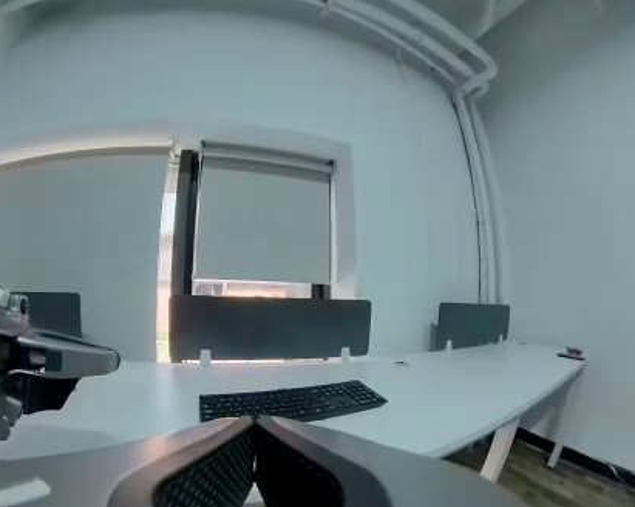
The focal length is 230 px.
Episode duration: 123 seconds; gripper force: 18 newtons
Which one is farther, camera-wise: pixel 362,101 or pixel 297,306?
pixel 362,101
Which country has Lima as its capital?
Peru
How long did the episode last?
The episode lasted 123 seconds.
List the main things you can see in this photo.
Keyboard, white desk, dark divider panels, window blinds, pipes, robot gripper
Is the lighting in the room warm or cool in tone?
Cool, slightly bluish
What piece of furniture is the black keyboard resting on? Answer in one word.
Desk
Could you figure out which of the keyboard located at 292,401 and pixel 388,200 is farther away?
pixel 388,200
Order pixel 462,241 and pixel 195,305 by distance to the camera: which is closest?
pixel 195,305
